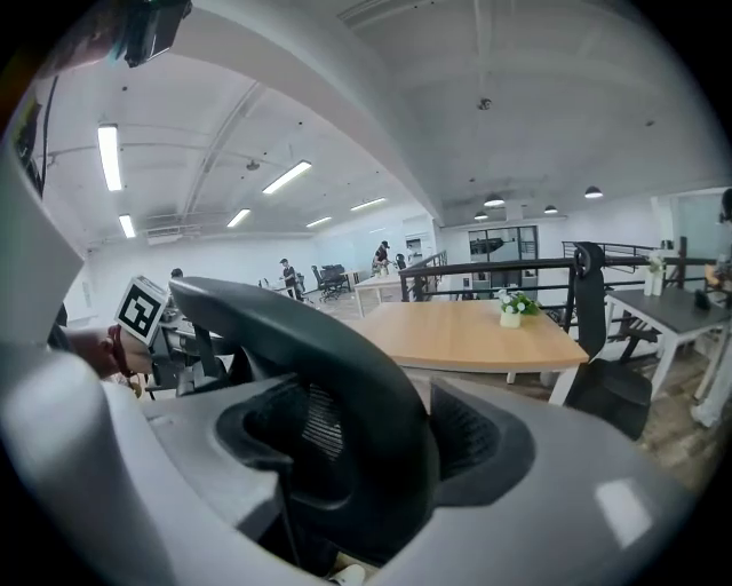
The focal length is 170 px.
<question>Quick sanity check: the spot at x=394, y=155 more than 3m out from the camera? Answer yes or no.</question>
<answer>no</answer>
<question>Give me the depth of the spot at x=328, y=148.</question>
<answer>3.05m</answer>
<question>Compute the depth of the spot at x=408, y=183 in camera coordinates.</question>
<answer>2.24m</answer>
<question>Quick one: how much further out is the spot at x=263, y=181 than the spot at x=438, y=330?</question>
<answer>2.68m</answer>
